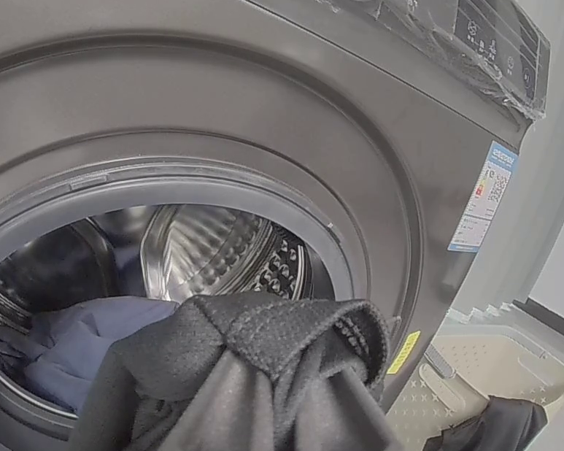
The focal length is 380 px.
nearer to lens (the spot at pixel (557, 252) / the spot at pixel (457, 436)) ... the spot at pixel (457, 436)
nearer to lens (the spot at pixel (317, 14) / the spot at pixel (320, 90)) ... the spot at pixel (317, 14)
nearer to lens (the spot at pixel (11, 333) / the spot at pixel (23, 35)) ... the spot at pixel (23, 35)
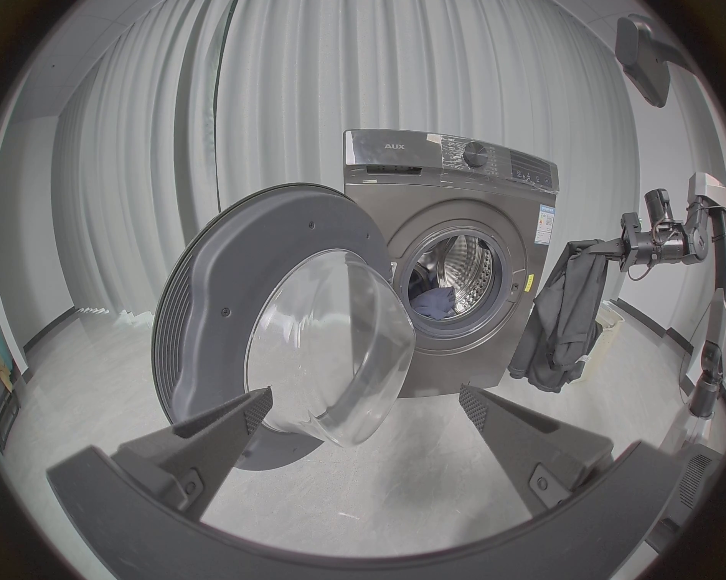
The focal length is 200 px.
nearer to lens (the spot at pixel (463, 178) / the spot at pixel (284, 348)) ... the spot at pixel (284, 348)
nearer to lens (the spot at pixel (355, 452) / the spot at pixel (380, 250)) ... the spot at pixel (380, 250)
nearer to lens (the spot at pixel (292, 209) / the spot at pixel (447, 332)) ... the spot at pixel (292, 209)
